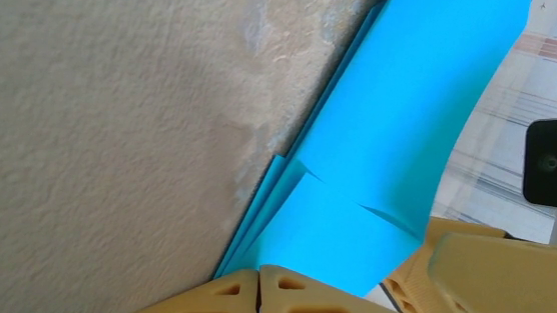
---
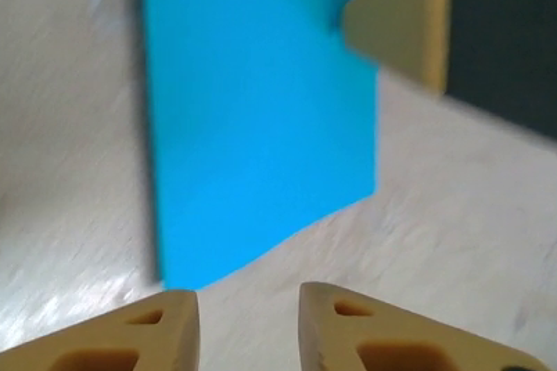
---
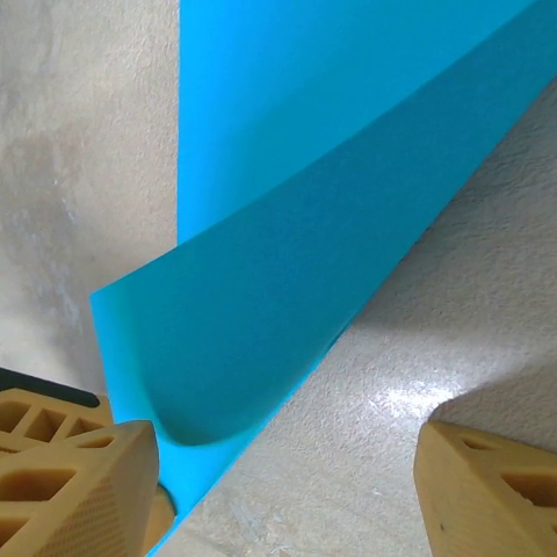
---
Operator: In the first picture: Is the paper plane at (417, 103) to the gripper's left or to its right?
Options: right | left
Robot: right
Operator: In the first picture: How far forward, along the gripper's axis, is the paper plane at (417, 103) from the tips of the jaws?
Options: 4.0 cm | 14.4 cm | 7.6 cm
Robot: 4.0 cm
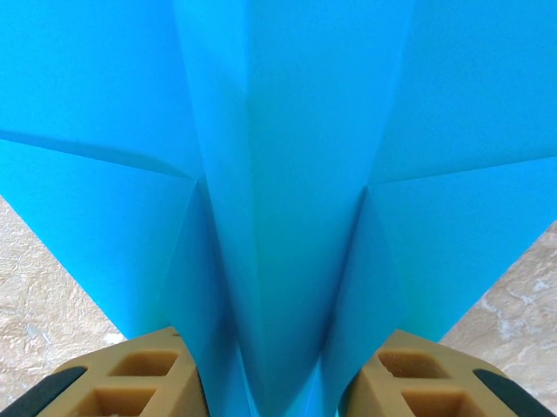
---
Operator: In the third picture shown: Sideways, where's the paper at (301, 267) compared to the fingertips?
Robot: 0.2 cm to the right
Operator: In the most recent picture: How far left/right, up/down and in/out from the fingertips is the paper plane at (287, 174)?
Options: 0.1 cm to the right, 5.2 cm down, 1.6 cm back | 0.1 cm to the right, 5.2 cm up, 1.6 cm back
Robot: 0.1 cm to the right, 5.2 cm up, 1.6 cm back
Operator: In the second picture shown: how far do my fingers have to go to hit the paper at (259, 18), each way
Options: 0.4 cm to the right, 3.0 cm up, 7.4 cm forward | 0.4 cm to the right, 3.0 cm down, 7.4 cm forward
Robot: 0.4 cm to the right, 3.0 cm up, 7.4 cm forward
